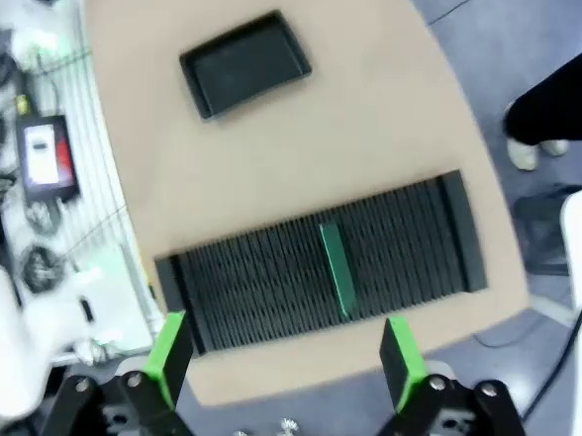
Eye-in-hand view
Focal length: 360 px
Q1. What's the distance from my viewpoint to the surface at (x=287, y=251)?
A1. ~52.7cm

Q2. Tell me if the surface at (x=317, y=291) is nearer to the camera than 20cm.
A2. no

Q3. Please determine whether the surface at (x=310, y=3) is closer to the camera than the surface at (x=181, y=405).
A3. yes

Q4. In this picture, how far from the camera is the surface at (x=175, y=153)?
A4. ~57.0cm

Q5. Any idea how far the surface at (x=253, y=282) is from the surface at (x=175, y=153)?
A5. ~25.2cm

